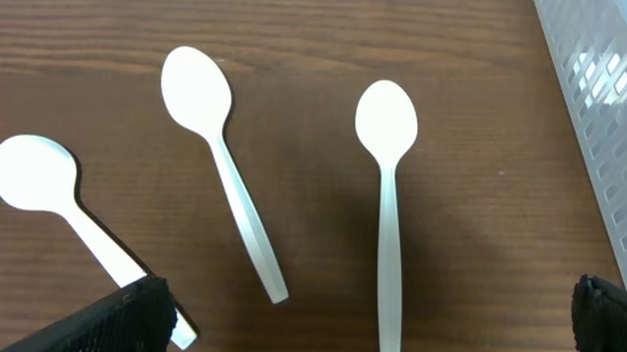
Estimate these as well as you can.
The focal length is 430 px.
Question: Swinging the camera to the left, is the white spoon @ <34, 166> lost from view earlier or later than the middle of the current shot?
Answer: Later

Question: Would the white utensil @ <196, 88> get closer to the centre if the camera's view shifted right?
Answer: No

Question: Where should a robot be, right or left of the white utensil @ <196, 88>, to push it away from the side edge of the picture it's nearest?
Answer: Left

Question: Turning the photo upside down by flipping it top to bottom, on which side would the white spoon @ <34, 166> appear, right or left?
Answer: Left

